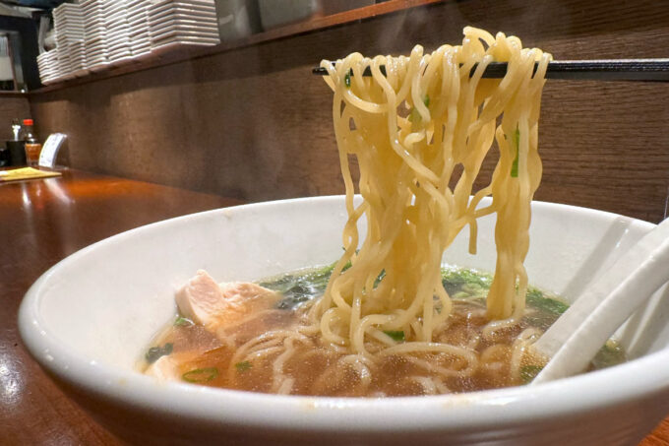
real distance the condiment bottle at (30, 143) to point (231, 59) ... 128 cm.
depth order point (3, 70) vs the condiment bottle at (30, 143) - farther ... Point (3, 70).
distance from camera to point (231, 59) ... 100 cm.
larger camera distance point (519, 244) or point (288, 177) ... Point (288, 177).
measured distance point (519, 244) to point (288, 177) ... 58 cm.
